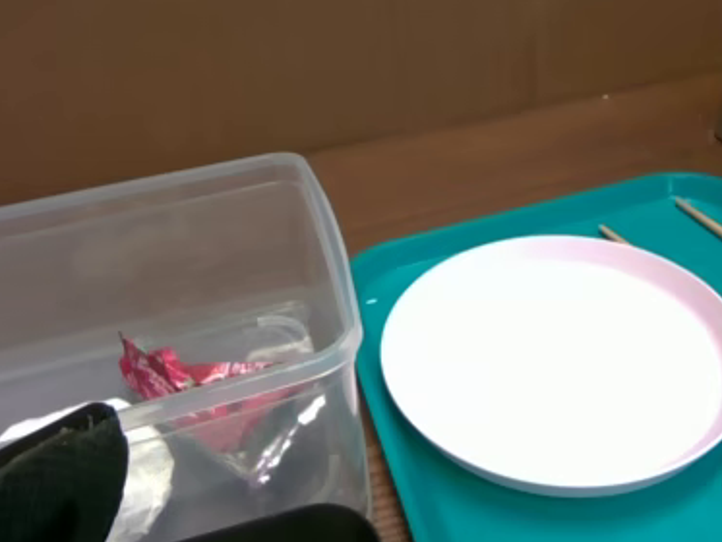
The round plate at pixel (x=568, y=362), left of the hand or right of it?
right
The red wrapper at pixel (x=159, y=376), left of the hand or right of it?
left
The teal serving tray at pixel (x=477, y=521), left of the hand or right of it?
right
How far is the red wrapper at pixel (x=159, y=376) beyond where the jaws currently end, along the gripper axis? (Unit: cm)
19.7
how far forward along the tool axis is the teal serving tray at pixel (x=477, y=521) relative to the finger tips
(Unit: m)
0.112
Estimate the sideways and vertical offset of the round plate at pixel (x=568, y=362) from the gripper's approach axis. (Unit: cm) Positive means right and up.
(7.5, -14.5)
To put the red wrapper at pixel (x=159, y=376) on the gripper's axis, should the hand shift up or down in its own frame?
down
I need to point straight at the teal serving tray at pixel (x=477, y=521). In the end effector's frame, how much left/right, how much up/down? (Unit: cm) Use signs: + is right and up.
(2.2, -16.1)
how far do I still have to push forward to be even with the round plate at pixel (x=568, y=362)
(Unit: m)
0.197
